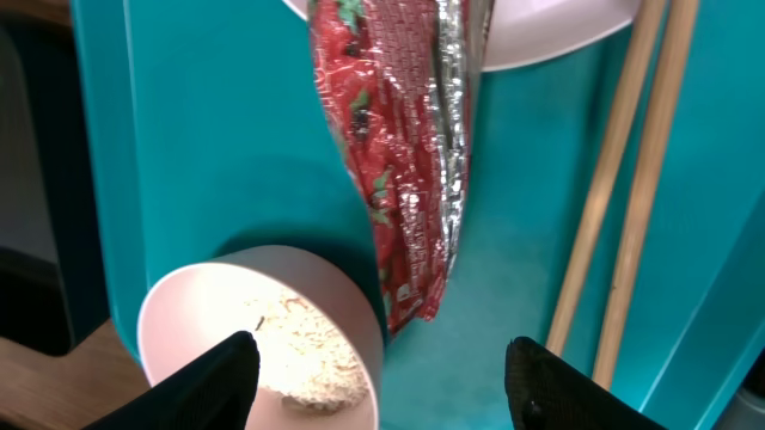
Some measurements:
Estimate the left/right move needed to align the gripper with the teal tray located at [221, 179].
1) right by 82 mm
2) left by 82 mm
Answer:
2
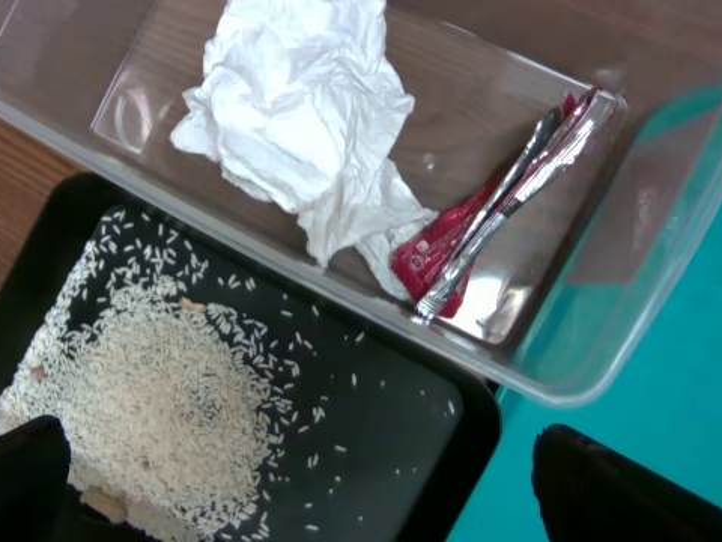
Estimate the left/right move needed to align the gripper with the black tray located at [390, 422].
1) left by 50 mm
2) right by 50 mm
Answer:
2
